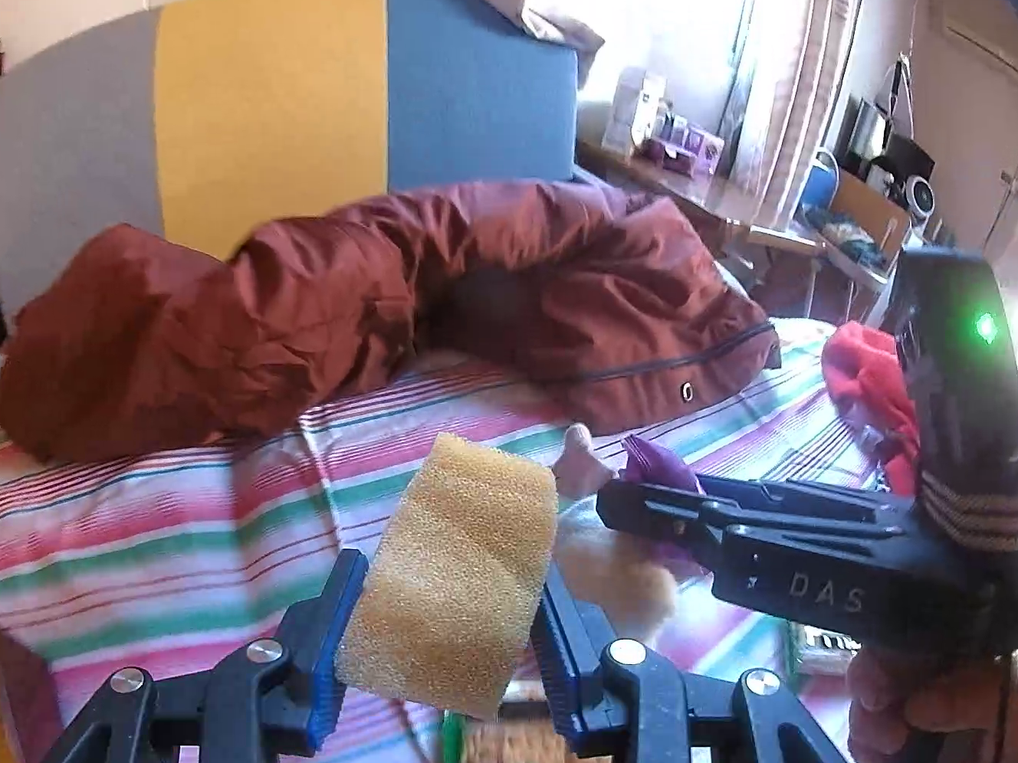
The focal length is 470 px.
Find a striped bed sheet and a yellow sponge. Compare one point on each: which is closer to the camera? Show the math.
Striped bed sheet: pixel (158, 563), depth ≈ 20.5 cm
Yellow sponge: pixel (444, 615), depth ≈ 9.5 cm
Depths: 9.5 < 20.5
Closer: yellow sponge
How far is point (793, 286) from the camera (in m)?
1.120
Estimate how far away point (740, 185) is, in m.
1.068
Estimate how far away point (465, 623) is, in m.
0.095
